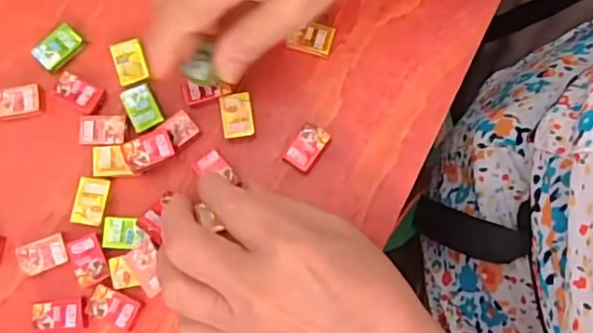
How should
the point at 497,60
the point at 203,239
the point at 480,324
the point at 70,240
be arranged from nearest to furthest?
1. the point at 203,239
2. the point at 70,240
3. the point at 480,324
4. the point at 497,60

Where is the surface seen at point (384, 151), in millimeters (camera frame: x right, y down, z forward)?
(50, -9, 317)

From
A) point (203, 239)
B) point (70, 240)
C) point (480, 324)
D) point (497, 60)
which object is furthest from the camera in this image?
point (497, 60)

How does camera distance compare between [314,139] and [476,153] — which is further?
[476,153]

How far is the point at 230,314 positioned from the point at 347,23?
181mm

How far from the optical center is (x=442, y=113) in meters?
0.324

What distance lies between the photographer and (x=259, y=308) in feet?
0.805

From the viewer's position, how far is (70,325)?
295 mm

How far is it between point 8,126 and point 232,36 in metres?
0.143

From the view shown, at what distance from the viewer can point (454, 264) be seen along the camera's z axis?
0.370 meters

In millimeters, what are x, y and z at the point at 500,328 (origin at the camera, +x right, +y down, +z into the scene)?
(125, 99, 339)

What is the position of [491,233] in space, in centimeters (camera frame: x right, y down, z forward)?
(11.7, 4.0, 33.0)

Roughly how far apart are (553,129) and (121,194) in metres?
0.237

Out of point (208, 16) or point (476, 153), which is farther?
point (476, 153)

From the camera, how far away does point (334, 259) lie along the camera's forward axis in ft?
0.809

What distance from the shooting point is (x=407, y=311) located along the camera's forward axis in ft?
0.827

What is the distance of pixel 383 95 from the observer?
12.75 inches

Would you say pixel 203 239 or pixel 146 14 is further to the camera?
pixel 146 14

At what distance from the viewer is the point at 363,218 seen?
1.014ft

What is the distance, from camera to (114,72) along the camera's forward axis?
0.328 metres

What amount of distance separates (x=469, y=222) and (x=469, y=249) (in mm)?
17

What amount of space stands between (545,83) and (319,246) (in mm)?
217

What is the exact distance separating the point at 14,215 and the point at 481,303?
27.9 cm
